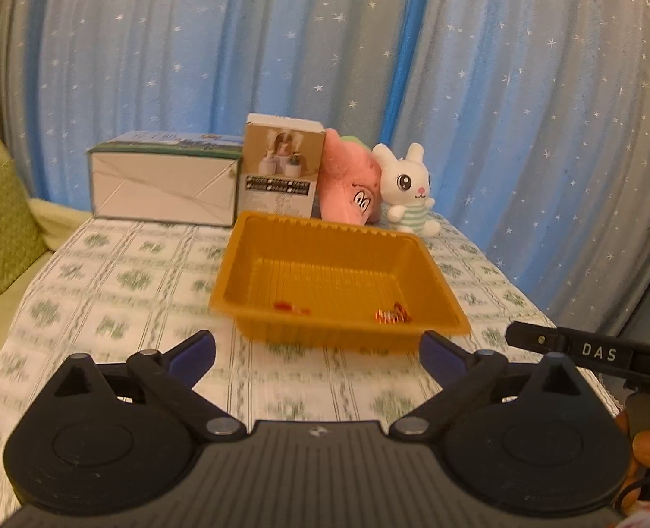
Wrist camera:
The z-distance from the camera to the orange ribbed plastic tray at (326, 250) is 479 mm.
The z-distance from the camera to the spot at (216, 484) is 43 mm.
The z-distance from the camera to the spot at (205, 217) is 526 mm.
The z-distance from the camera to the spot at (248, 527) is 35 mm.
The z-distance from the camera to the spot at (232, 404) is 273 mm.
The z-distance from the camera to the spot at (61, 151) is 821 mm.
